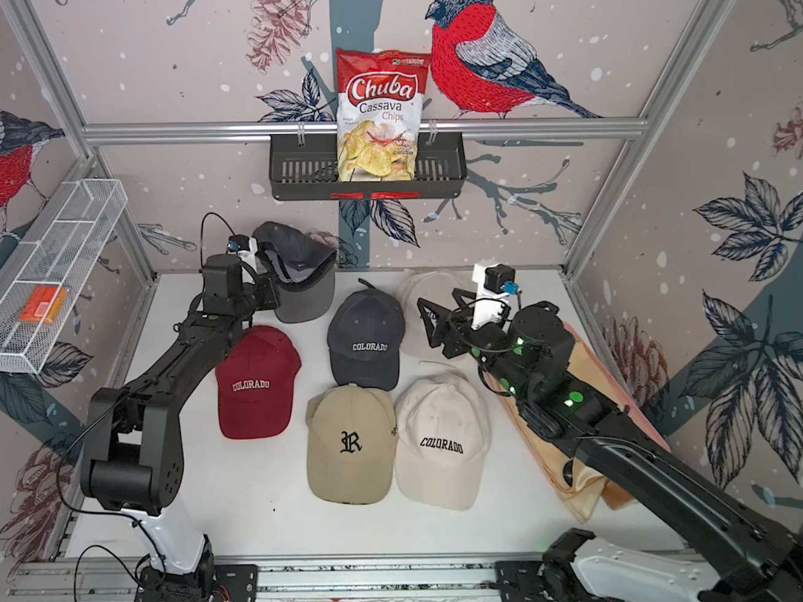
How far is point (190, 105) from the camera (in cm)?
93.1
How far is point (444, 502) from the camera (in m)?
0.832
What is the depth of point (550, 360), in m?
0.514
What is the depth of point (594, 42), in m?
0.846
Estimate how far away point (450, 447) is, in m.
0.852
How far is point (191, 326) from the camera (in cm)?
67.1
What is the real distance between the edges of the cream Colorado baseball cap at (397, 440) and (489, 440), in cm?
17.9
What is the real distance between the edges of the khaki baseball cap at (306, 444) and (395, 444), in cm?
17.8
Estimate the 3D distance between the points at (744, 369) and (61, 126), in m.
1.356
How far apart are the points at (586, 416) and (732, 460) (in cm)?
49.9
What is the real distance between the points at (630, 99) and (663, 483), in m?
0.814
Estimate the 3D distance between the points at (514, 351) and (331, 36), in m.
0.684
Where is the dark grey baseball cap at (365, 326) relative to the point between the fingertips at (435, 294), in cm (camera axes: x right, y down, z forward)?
-9.7, 6.1, 25.0
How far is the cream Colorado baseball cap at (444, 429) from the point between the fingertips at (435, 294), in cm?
30.5
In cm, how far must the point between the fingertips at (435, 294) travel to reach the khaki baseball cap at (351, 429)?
32.0
